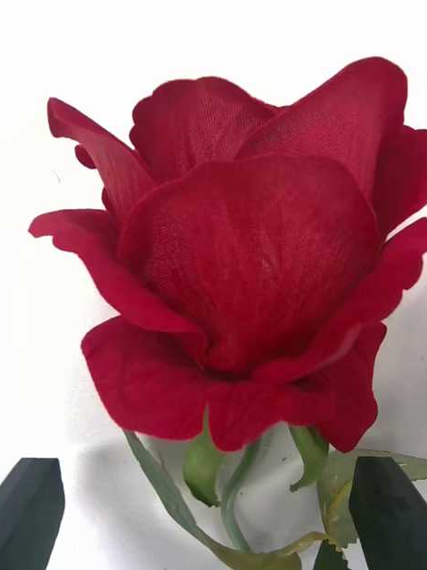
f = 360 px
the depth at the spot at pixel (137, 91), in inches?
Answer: 4.9 in
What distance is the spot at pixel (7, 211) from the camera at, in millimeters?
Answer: 121 mm
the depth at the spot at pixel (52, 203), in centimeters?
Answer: 12.1 cm
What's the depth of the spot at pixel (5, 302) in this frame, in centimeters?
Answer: 11.9 cm
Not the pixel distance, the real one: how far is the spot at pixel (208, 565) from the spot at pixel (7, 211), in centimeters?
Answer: 13.7 cm
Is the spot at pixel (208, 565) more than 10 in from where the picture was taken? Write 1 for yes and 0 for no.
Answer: 0
